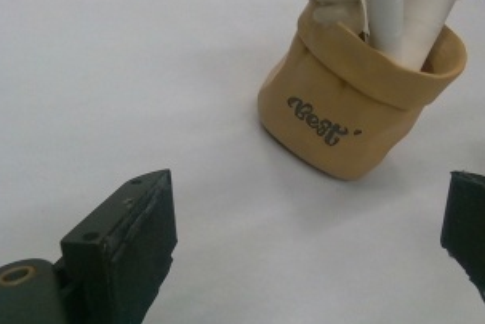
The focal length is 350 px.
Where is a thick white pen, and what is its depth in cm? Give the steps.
Pixel: (388, 18)
Opposite edges: (368, 27), (402, 27)
Size in pixels = 402 − 368 = 34 px
Actual size ≈ 1.4 cm
Distance from the camera = focal length × actual size ÷ size in pixels = 350 × 1.4 ÷ 34 = 14.4 cm
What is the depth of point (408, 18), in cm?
15.9
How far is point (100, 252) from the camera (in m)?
0.062
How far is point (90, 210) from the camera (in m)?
0.149
